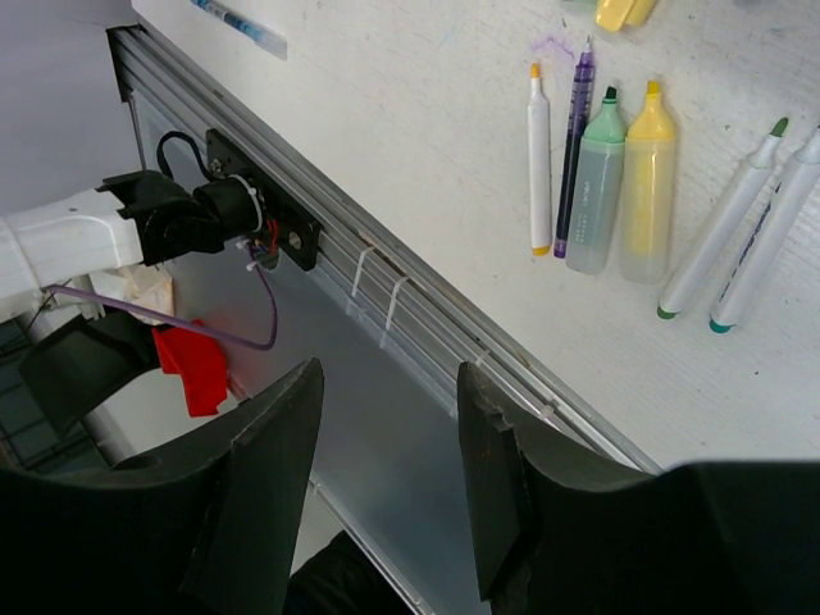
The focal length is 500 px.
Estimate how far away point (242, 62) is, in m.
0.475
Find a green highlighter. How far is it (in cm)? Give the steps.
Pixel: (596, 185)
Edges: (586, 273), (611, 87)
Size in pixels = √((611 - 586)² + (273 - 87)²) = 188 px
Physical size ≈ 10.3 cm
Distance = focal length · physical size / size in pixels = 500 · 10.3 / 188 = 27.4 cm
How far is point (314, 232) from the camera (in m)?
0.511
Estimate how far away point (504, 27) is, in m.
0.282
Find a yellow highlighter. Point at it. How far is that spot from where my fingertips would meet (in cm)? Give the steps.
Where the fingertips would meet: pixel (388, 371), depth ≈ 14.9 cm
Yellow highlighter: pixel (654, 135), depth ≈ 24.0 cm
Forward = object depth - fingertip depth = 24.0 - 14.9 = 9.1 cm
Right of the fingertips ≈ 12.4 cm
Down from the fingertips ≈ -10.3 cm
Straight-line distance = √(forward² + right² + down²) = √(9.1² + 12.4² + (-10.3)²) = 18.5 cm
